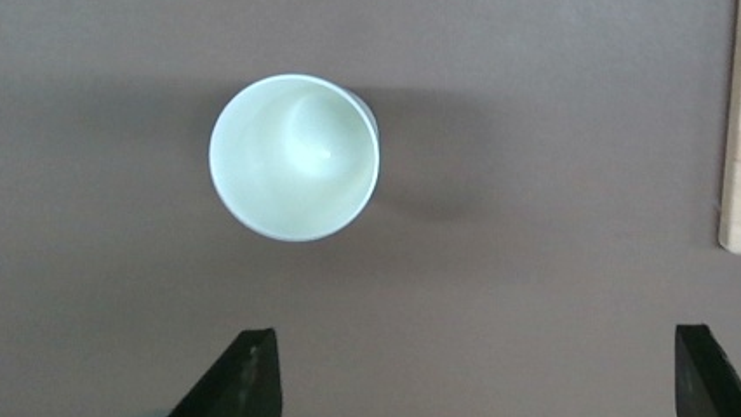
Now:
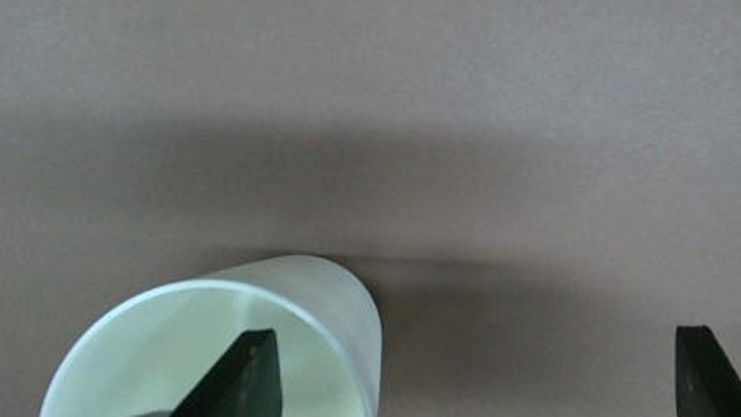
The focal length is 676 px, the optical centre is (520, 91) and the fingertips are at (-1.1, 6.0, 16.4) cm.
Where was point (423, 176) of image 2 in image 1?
[398, 38]
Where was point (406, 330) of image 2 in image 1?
[391, 131]
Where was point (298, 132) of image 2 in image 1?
[320, 12]
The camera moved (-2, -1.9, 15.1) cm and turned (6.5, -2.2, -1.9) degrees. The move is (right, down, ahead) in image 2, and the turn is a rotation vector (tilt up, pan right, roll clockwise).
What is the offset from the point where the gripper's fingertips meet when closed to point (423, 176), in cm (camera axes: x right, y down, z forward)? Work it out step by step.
Same point in image 1: (398, 38)
Lens distortion: small
Without the rotation = (398, 38) rotated by (-6.5, 2.2, 1.9) degrees = (425, 111)
Shift in y = 111 - 176 = -65 px
Pixels from centre = 111 - 91 = 20 px
Depth = (focal length · move down - pixels from centre · move ahead) / shift = (676 · (-1.9) - 20 · 15.1) / (-65) = (-1284.4 - 302) / (-65) = -1586.4 / (-65) = 24.4 cm
Right of the camera = (x - centre x) · depth / focal length = (423 - 520) · 24.4 / 676 = -3.5 cm
Down from the camera = (y - centre y) · depth / focal length = (176 - 91) · 24.4 / 676 = 3.1 cm
Offset = (right, down, depth) - fingertips = (-3.5, 3.1, 24.4) - (-1.1, 6.0, 16.4) = (-2.4, -2.9, 8.0) cm
If I closed now, would that point be between the fingertips? no
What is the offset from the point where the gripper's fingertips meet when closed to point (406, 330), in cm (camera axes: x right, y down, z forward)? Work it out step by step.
Same point in image 1: (391, 131)
Lens distortion: small
Without the rotation = (391, 131) rotated by (-6.5, 2.2, 1.9) degrees = (414, 204)
Shift in y = 204 - 330 = -126 px
Pixels from centre = 204 - 91 = 113 px
Depth = (focal length · move down - pixels from centre · move ahead) / shift = (676 · (-1.9) - 113 · 15.1) / (-126) = (-1284.4 - 1706.3) / (-126) = -2990.7 / (-126) = 23.7 cm
Right of the camera = (x - centre x) · depth / focal length = (406 - 520) · 23.7 / 676 = -4.0 cm
Down from the camera = (y - centre y) · depth / focal length = (330 - 91) · 23.7 / 676 = 8.4 cm
Offset = (right, down, depth) - fingertips = (-4.0, 8.4, 23.7) - (-1.1, 6.0, 16.4) = (-2.9, 2.4, 7.3) cm
If I closed now, would that point be between the fingertips? no
